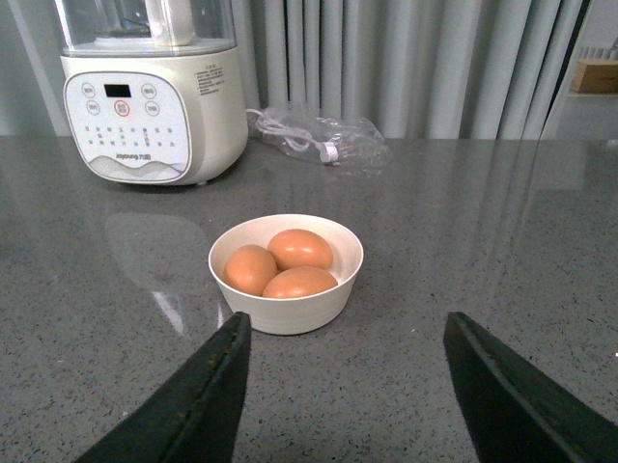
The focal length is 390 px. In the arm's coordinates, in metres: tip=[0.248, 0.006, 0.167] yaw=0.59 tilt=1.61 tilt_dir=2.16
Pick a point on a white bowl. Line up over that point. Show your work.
White bowl: pixel (296, 315)
Spot straight below the gripper: below the picture
Gap right in the picture ≈ -0.019 m
Gap up in the picture ≈ 0.126 m
Picture right, in the arm's axes = (cos(yaw), sin(yaw)) = (cos(0.59), sin(0.59)) = (0.831, 0.556)
Picture up, in the arm's axes = (-sin(yaw), cos(yaw)) = (-0.556, 0.831)
Move = gap right × picture right + gap up × picture up = -0.019 × (0.831, 0.556) + 0.126 × (-0.556, 0.831) = (-0.086, 0.094) m
Goal = tip + move = (0.248, 0.006) + (-0.086, 0.094) = (0.162, 0.100) m
Distance to move = √((-0.086)² + 0.094²) = 0.127 m
Already lined up (within 0.02 m)? 0.127 ≥ 0.02, so no
